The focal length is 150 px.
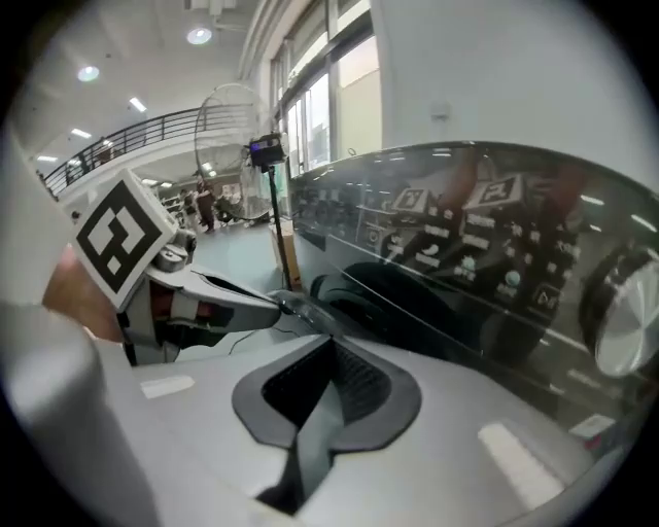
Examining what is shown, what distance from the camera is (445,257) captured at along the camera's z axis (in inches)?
3.59

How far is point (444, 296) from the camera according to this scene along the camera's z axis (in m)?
0.096

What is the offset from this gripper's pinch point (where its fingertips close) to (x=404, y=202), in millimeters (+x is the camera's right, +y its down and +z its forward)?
(62, -96, 2)

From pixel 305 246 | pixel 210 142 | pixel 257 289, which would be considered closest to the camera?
pixel 305 246

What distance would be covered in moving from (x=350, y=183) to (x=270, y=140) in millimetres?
744

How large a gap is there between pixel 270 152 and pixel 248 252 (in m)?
1.794

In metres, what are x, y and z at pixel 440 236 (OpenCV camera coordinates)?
(0.072, -0.015, 0.091)

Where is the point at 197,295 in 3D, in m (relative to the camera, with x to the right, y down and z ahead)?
(-0.094, 0.026, 0.087)

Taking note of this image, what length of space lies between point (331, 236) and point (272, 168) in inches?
30.26

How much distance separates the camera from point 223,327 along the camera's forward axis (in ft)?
0.358

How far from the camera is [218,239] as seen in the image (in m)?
2.851

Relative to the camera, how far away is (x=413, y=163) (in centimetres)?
9.3

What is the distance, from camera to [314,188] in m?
0.225

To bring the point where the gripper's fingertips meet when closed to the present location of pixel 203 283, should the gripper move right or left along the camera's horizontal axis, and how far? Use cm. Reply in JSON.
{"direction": "left", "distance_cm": 9.7}

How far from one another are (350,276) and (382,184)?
0.365 ft

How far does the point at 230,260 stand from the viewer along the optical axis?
1.903m

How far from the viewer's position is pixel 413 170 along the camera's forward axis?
9.5cm

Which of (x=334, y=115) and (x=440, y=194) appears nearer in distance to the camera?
(x=440, y=194)

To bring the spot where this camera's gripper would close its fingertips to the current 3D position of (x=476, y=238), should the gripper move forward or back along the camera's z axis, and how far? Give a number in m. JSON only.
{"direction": "back", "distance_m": 0.034}

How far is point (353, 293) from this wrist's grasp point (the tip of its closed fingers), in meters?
0.087

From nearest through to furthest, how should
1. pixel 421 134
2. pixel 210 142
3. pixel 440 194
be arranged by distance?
pixel 440 194
pixel 421 134
pixel 210 142

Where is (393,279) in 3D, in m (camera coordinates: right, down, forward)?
(0.056, 0.018, 0.134)

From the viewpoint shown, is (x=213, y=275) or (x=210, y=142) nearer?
(x=213, y=275)

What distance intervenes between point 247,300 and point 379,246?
0.130 meters

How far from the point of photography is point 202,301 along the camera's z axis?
0.091m

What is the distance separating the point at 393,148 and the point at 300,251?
29.4cm

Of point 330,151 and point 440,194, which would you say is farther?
point 330,151
